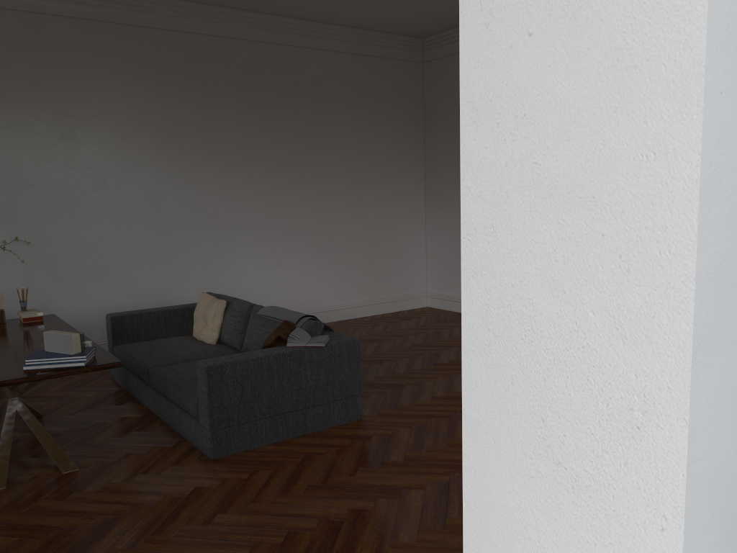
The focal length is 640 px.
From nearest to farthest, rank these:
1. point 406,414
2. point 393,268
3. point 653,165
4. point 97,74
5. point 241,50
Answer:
point 653,165
point 406,414
point 97,74
point 241,50
point 393,268

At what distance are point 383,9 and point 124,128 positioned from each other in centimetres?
344

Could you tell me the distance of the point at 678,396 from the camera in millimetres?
593

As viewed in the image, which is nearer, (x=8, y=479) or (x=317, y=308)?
(x=8, y=479)

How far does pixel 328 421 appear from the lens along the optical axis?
4.78 metres

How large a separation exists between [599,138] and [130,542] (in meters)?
3.32

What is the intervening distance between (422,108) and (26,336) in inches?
259

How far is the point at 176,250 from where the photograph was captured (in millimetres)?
7562

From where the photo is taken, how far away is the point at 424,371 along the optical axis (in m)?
6.25

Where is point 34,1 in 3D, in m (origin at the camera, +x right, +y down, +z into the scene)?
(-3.37, -2.91, 6.43)

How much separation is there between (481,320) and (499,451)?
6.4 inches

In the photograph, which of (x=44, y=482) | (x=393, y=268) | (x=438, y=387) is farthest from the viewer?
(x=393, y=268)

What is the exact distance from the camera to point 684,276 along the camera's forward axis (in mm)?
576

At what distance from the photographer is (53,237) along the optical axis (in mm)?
6777

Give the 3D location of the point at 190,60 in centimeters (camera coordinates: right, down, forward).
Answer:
(-207, -267, 743)

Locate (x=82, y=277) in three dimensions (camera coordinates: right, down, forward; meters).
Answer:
(-3.13, -0.14, 6.98)

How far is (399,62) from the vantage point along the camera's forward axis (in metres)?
9.17

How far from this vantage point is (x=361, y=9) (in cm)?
783

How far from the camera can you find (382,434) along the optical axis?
15.2ft

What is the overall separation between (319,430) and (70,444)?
1795mm

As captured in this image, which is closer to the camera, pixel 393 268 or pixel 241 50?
pixel 241 50

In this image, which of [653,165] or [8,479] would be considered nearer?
[653,165]

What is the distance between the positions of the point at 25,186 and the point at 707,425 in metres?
6.91
